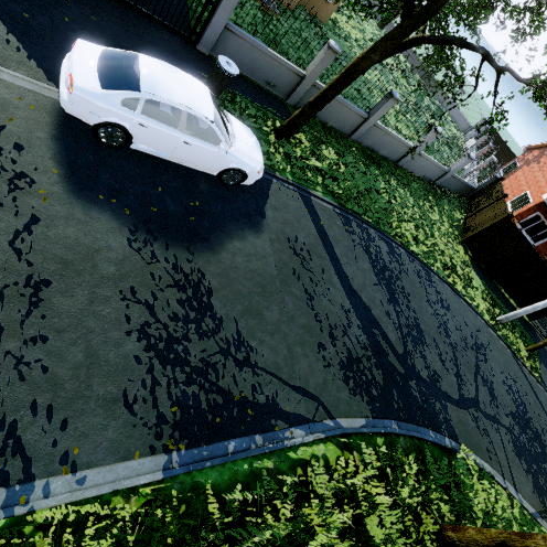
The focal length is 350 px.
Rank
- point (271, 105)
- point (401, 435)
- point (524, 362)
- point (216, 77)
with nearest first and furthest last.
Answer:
point (401, 435)
point (216, 77)
point (271, 105)
point (524, 362)

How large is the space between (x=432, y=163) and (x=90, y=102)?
668 inches

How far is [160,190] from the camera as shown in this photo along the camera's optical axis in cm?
753

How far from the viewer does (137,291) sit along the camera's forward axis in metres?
6.21

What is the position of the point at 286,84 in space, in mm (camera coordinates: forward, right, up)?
(12549, 495, 6876)

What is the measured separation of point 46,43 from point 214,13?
485 centimetres

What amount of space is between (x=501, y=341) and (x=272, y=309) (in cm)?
1294

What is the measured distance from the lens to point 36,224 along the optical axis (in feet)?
18.8

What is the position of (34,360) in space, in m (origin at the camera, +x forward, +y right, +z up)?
(4.92, -3.15, -1.14)

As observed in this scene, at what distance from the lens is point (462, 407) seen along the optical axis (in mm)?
10856

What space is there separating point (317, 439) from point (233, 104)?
9422 millimetres

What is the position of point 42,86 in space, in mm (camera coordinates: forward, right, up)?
(6987, -4459, 3643)

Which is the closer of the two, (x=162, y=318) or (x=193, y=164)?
(x=162, y=318)

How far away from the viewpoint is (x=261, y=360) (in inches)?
280

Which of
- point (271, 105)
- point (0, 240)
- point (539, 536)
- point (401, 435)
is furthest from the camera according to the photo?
point (271, 105)

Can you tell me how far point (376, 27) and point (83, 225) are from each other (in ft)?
117

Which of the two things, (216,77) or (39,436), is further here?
(216,77)

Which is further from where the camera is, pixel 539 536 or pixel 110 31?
pixel 110 31

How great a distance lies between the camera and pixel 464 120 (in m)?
33.8

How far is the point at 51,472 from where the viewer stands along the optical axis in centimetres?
454

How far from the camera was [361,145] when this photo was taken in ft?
51.1

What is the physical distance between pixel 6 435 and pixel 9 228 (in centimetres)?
287

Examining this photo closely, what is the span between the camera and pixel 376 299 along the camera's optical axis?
35.1 ft
